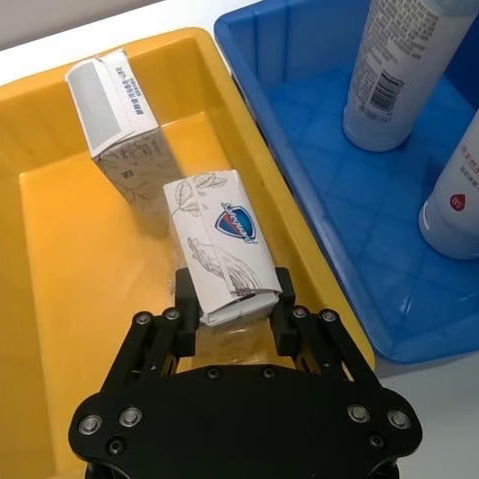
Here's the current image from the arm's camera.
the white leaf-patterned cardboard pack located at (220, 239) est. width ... 33 mm
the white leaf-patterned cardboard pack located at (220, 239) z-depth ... 154 mm
